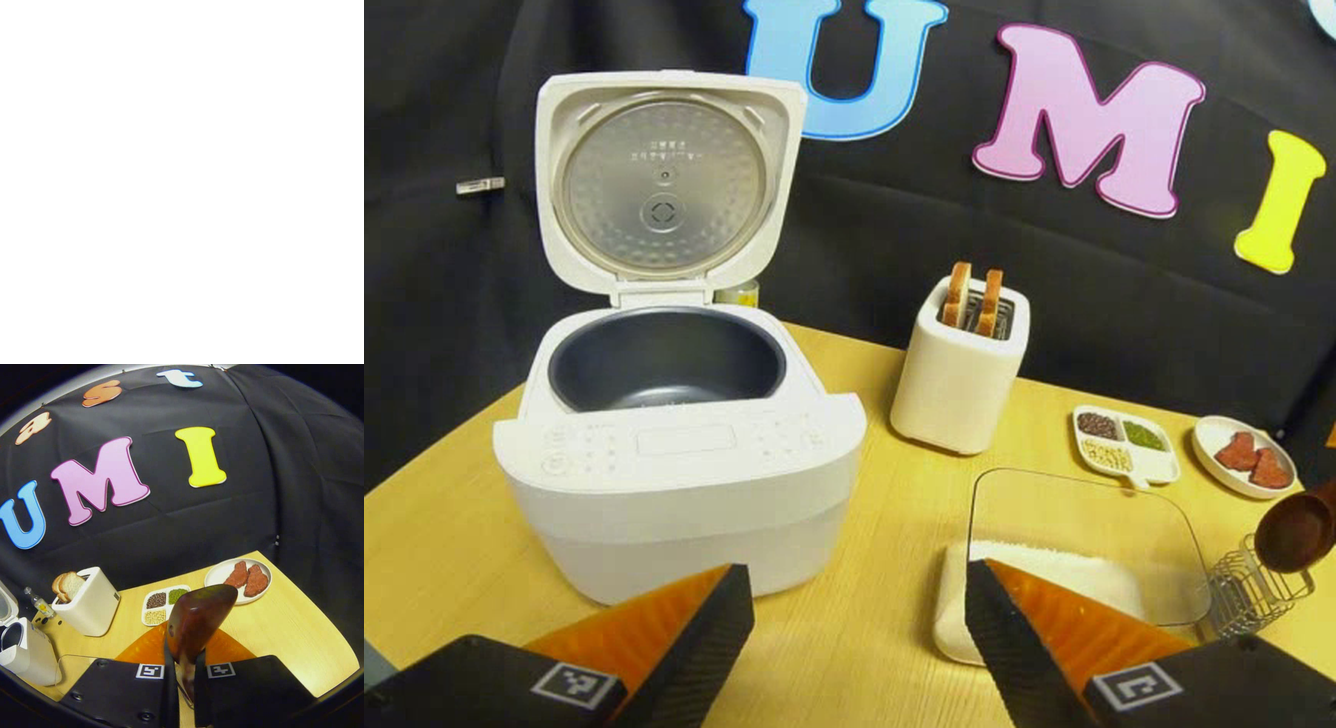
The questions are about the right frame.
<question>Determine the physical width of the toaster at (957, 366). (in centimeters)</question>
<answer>Roughly 12.4 cm.</answer>
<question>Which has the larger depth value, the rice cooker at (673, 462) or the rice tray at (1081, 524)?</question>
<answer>I'd go with the rice tray.</answer>
